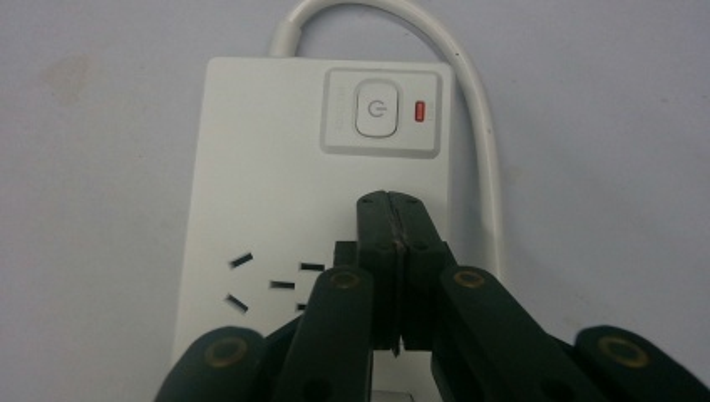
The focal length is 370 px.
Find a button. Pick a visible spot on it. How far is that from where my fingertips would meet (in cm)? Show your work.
Where the fingertips would meet: pixel (383, 221), depth ≈ 11.2 cm
Button: pixel (375, 121), depth ≈ 11.7 cm
Forward = object depth - fingertip depth = 11.7 - 11.2 = 0.5 cm
Right of the fingertips ≈ -0.2 cm
Down from the fingertips ≈ -3.2 cm
Distance = sqrt(forward^2 + right^2 + down^2) = sqrt(0.5^2 + (-0.2)^2 + (-3.2)^2) = 3.2 cm
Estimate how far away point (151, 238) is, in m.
0.145
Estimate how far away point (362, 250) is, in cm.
7.5
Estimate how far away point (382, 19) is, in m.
0.147
